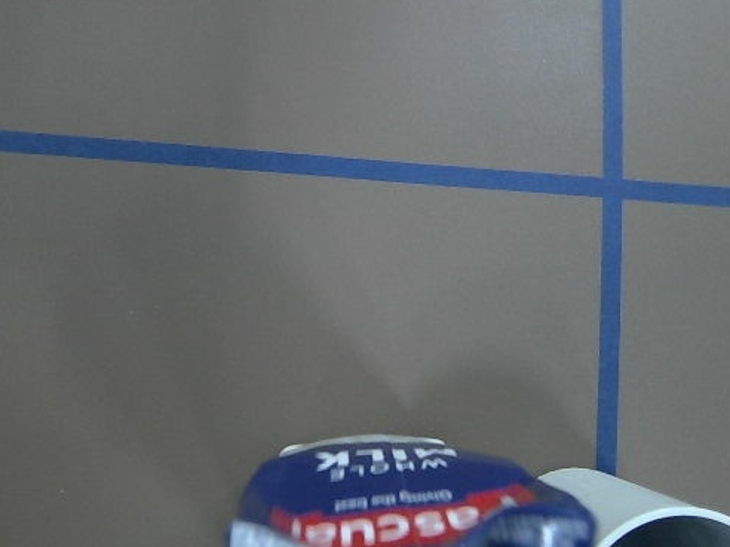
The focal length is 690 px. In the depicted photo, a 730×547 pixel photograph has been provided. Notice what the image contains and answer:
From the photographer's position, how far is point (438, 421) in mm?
321

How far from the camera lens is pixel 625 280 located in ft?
1.098

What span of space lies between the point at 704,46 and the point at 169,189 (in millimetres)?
274

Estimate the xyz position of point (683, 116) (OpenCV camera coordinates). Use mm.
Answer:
(158, -78, 345)

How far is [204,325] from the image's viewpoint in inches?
12.46

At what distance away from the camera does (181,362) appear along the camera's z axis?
314mm

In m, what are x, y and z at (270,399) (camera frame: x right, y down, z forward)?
(-0.043, 0.058, 0.316)

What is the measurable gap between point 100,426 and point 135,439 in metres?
0.017

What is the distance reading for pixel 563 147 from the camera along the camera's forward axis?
338 mm

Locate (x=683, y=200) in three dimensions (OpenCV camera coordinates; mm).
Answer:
(156, -36, 340)

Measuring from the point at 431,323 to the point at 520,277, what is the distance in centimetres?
4.8

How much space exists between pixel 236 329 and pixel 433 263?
0.097 meters

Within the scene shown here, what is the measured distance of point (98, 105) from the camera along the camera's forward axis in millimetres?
323

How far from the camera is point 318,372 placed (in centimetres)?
31.9

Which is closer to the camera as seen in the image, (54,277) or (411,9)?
(54,277)

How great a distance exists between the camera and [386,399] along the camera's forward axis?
32.0 centimetres

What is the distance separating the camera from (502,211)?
1.093 feet

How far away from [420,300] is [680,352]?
0.127 metres

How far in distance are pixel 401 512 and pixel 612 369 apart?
16.8 centimetres

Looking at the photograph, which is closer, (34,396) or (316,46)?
(34,396)

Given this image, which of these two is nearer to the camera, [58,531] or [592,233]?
[58,531]
